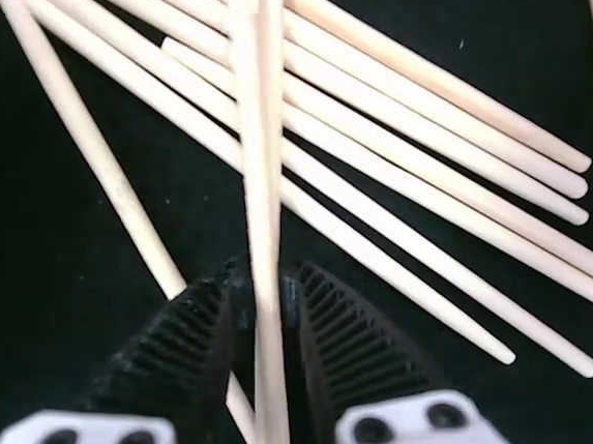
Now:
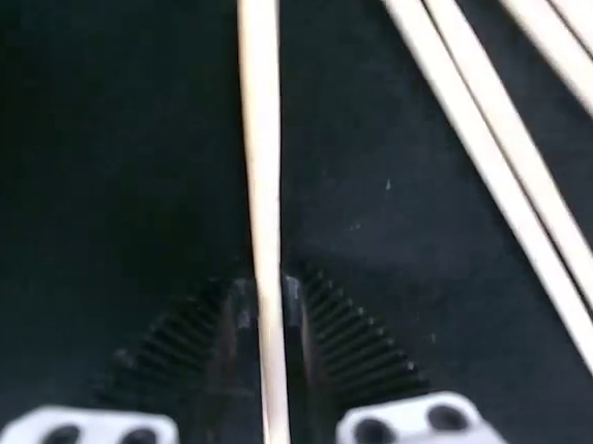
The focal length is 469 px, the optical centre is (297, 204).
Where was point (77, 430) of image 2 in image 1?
on the gripper
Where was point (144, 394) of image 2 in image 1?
on the gripper
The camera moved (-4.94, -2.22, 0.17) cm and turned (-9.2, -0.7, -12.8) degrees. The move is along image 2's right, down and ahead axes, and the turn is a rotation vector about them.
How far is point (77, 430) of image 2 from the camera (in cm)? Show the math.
Same point in image 1: it moves with the camera, so can't triangulate
Estimated depth ≈ 7.4 cm
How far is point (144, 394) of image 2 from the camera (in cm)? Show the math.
Same point in image 1: it moves with the camera, so can't triangulate
Estimated depth ≈ 8.3 cm
